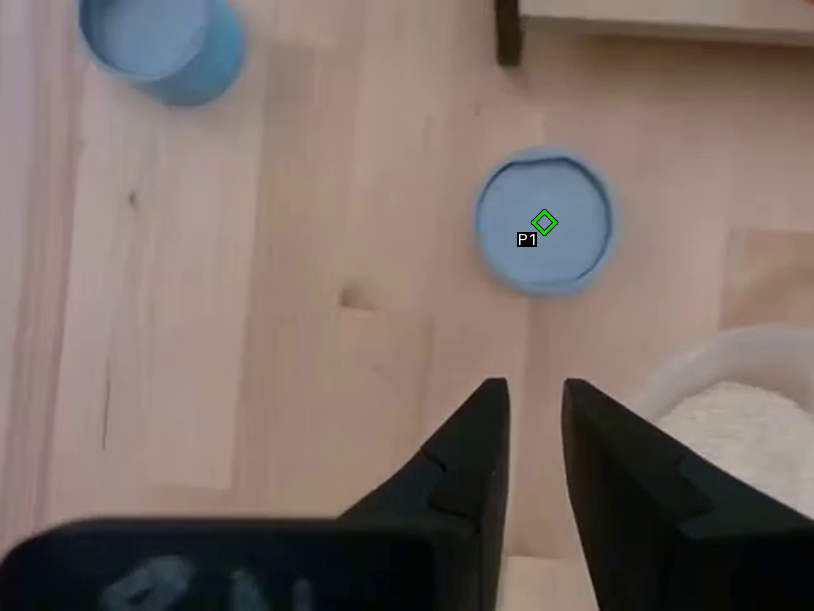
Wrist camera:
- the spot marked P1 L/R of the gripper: right
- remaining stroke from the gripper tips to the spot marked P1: 0.145 m
